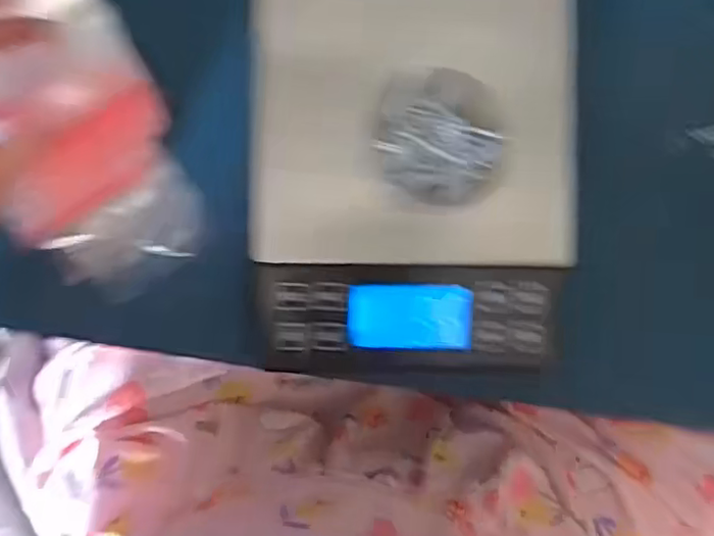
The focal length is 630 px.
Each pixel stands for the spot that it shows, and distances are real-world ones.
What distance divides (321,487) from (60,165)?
8.41 inches

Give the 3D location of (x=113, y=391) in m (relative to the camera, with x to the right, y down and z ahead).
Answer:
(-0.154, 0.077, 0.424)

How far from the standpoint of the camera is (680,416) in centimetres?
51.8

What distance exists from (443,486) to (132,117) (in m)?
0.270

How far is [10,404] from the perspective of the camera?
17.84 inches

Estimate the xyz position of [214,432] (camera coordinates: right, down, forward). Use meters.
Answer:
(-0.089, 0.103, 0.421)

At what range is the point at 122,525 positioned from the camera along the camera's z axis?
395 mm

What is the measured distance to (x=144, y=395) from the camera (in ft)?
1.390

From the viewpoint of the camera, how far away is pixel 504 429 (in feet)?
1.445

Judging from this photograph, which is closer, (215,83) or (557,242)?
(557,242)

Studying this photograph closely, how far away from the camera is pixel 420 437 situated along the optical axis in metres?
0.426

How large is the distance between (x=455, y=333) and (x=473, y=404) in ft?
0.482

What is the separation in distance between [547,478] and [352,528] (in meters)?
0.153

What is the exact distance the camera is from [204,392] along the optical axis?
431 millimetres

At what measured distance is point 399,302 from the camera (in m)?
0.334

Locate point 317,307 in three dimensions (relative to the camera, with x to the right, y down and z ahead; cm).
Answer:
(-1.9, 2.0, 33.7)

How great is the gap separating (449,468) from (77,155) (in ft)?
0.908

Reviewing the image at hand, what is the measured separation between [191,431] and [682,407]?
0.385m

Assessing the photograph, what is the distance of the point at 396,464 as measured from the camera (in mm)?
398
